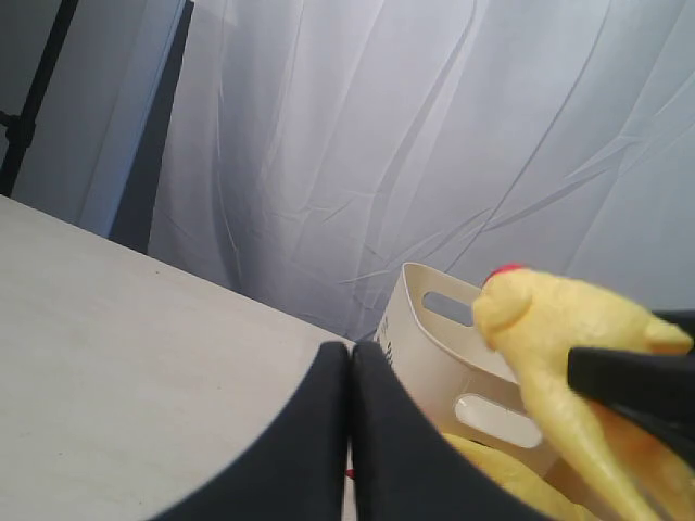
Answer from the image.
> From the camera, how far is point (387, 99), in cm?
~77.9 cm.
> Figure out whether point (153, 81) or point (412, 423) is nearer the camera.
Point (412, 423).
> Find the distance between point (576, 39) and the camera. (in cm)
~73.1 cm.
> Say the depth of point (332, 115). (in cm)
~79.9 cm.
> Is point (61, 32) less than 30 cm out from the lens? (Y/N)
N.
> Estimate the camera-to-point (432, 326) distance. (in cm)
~66.5 cm.
